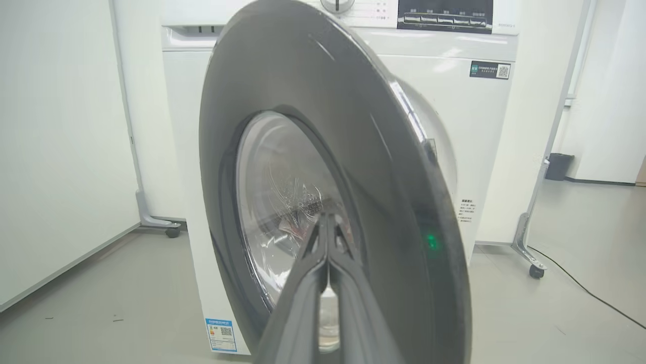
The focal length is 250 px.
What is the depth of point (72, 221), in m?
0.75
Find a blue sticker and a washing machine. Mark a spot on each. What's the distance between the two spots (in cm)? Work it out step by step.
Blue sticker: at (218, 326), depth: about 56.2 cm
Washing machine: at (360, 101), depth: about 10.2 cm
Offset in the image plane: about 43.9 cm
Depth offset = 56.2 - 10.2 = 46.0 cm
Total distance = sqrt(offset in the image plane^2 + depth offset^2) = sqrt(43.9^2 + 46.0^2) = 63.6 cm
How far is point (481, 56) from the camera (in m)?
0.34
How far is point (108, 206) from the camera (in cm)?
87.5
